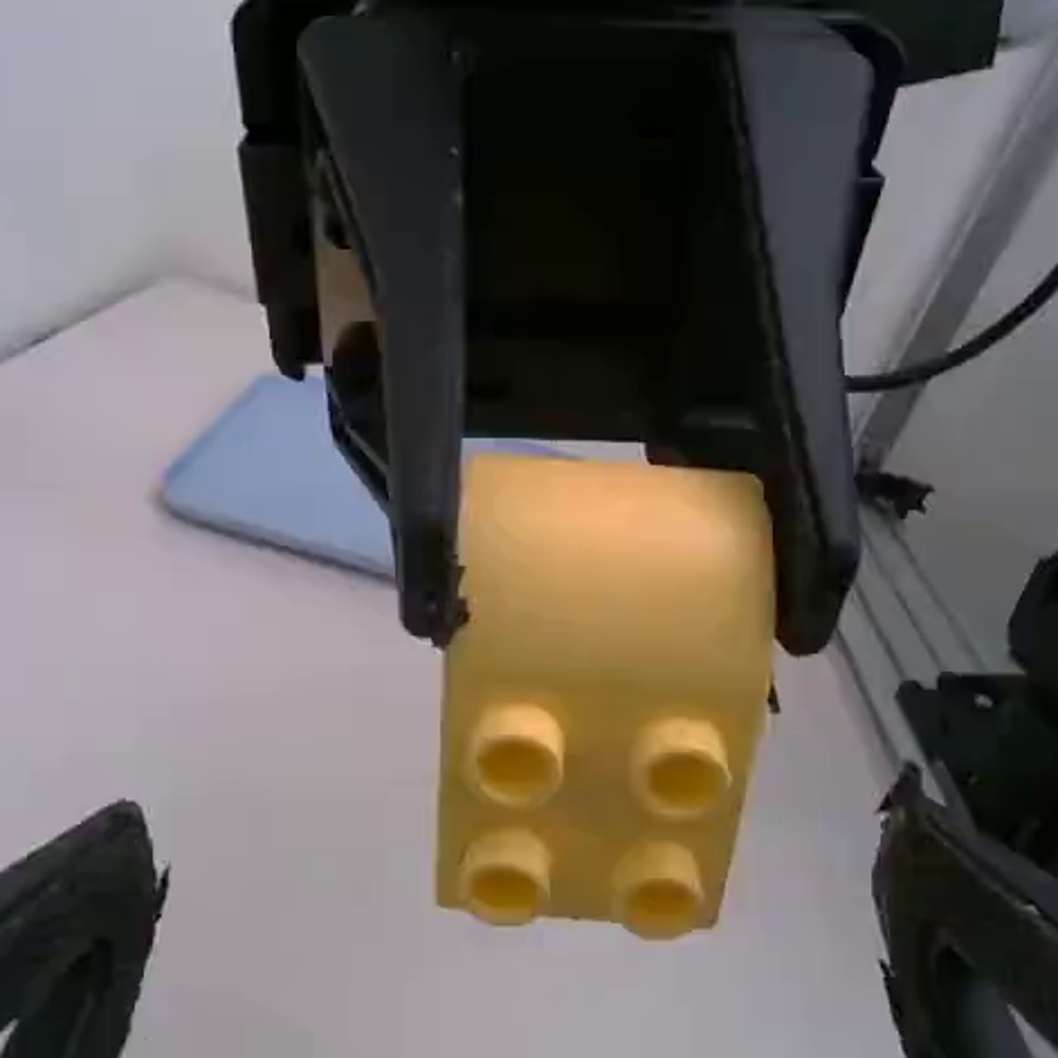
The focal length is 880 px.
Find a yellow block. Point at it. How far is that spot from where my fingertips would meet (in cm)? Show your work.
Where the fingertips would meet: at (518, 845), depth ≈ 9.5 cm
Yellow block: at (607, 632), depth ≈ 8.3 cm
Forward = object depth − fingertip depth = 8.3 − 9.5 = -1.2 cm
Right of the fingertips ≈ 0.8 cm
Down from the fingertips ≈ -2.5 cm
Total distance = √(forward² + right² + down²) = √((-1.2)² + 0.8² + (-2.5)²) = 2.9 cm
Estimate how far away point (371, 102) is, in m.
0.103
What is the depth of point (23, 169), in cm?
64.9
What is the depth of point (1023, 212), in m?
0.828
